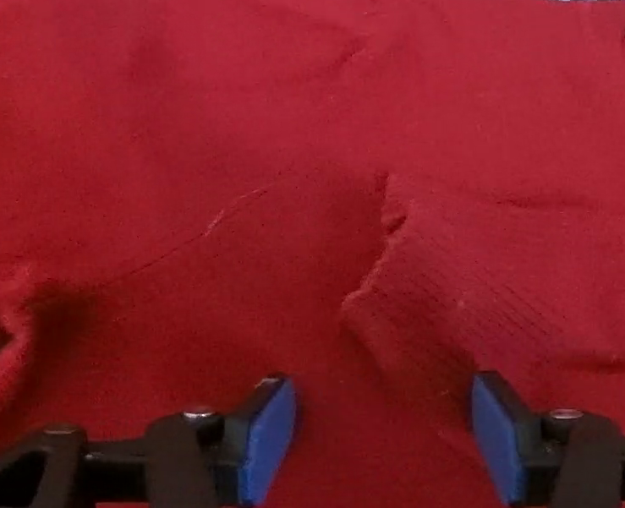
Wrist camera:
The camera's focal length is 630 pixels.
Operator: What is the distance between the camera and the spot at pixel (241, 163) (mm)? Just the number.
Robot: 176
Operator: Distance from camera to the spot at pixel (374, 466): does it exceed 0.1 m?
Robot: yes
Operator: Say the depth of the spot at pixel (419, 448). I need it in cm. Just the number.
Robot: 14
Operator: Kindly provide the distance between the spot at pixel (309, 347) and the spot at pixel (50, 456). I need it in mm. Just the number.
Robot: 77
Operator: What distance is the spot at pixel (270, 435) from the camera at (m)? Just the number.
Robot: 0.12
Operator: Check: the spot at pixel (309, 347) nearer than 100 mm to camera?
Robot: no
